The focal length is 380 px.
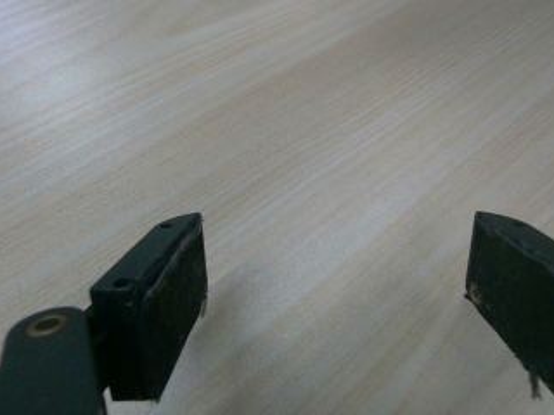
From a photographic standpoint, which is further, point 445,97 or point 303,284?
point 445,97

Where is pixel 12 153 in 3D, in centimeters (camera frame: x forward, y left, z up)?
(14.5, 9.6, 2.0)

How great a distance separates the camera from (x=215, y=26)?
0.180 meters

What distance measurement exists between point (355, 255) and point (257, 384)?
1.92 inches

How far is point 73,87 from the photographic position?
161 millimetres

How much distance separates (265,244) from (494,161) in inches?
3.67

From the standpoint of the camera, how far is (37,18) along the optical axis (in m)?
0.184

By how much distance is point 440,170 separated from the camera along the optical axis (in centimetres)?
13.6

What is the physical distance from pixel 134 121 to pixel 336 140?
3.12 inches

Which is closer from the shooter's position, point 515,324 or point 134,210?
point 515,324

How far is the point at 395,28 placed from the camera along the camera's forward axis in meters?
0.177

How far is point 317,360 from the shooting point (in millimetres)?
106

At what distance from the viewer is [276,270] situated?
11.9 cm

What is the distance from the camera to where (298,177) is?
0.448 ft

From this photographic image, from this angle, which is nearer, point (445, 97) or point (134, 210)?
point (134, 210)

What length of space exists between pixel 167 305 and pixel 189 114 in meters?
0.096

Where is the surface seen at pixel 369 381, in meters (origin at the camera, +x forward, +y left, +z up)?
(0.103, -0.026, -0.049)

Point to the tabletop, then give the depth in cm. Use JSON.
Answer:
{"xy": [331, 130], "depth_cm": 14.7}
